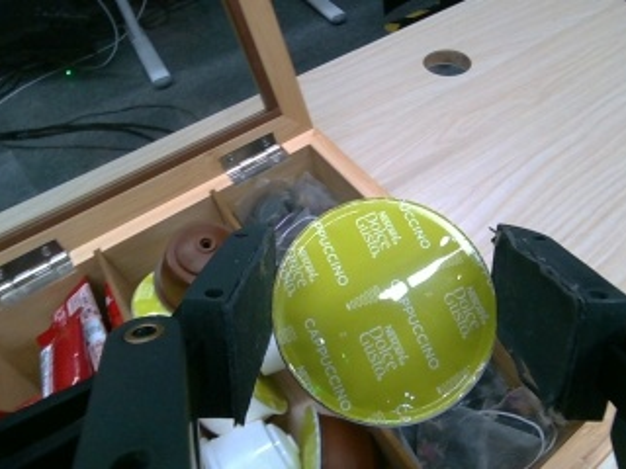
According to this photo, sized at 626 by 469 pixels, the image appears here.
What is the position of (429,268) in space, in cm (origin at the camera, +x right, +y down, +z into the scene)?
(2.6, 0.8, 9.4)

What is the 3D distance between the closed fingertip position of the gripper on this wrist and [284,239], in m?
0.139

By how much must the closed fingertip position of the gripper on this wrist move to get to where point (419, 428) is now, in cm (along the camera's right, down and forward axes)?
(3.0, 8.3, 8.1)

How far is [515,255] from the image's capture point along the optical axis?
0.087 meters

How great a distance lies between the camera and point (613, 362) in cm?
6.7

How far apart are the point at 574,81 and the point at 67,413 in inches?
18.73

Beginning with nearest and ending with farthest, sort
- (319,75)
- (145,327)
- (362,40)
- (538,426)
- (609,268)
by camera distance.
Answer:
1. (145,327)
2. (538,426)
3. (609,268)
4. (319,75)
5. (362,40)

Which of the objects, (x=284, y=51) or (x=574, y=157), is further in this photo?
(x=574, y=157)

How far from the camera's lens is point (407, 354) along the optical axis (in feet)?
0.290

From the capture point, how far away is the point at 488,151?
352 mm

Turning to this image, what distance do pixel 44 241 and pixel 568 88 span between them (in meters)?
0.442

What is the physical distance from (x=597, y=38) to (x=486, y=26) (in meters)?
0.120

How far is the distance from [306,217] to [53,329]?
0.139 meters

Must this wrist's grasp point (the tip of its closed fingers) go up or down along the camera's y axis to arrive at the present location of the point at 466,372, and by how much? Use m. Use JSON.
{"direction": "down", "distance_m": 0.022}

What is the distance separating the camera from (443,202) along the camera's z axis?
325 millimetres

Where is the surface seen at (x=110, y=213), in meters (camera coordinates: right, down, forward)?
(-0.113, -0.012, 0.249)

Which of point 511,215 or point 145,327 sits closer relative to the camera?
point 145,327

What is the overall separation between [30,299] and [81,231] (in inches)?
1.73

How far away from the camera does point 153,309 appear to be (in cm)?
22.7

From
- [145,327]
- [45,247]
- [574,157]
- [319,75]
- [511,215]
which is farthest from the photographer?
[319,75]

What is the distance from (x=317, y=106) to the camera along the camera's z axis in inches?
16.41

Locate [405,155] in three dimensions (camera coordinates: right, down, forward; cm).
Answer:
(8.1, -6.8, 36.1)

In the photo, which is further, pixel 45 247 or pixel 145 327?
pixel 45 247

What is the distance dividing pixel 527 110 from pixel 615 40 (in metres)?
0.167

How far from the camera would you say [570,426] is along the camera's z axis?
0.163m

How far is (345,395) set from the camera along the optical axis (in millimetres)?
88

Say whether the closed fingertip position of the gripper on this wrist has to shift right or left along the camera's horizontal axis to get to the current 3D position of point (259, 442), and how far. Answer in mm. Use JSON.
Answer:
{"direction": "left", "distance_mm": 43}
